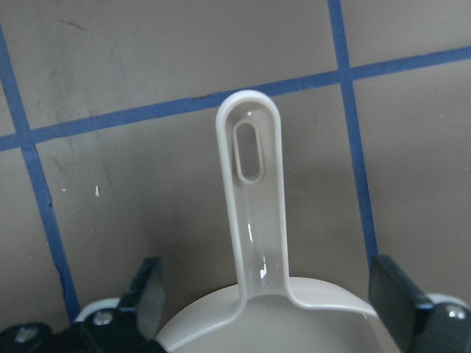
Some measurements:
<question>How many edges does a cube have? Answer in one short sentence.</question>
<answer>A cube has twelve edges.</answer>
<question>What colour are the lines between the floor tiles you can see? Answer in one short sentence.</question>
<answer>The lines between the tiles are blue.</answer>
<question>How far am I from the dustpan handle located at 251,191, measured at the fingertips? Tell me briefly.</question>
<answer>4.2 cm, roughly.</answer>
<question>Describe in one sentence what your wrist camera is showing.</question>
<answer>A pale object with a long handle that has an oval hole near its end lies on a grey tiled floor with blue lines between the tiles, with dark gripper fingers at the lower corners.</answer>
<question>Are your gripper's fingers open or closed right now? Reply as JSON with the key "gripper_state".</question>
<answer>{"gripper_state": "open"}</answer>
